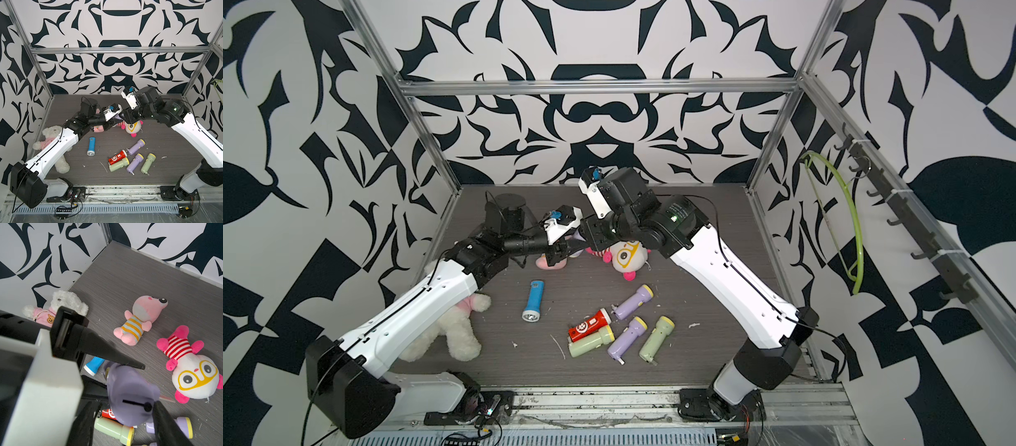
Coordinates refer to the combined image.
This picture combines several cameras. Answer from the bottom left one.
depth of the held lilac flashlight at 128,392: 10 cm
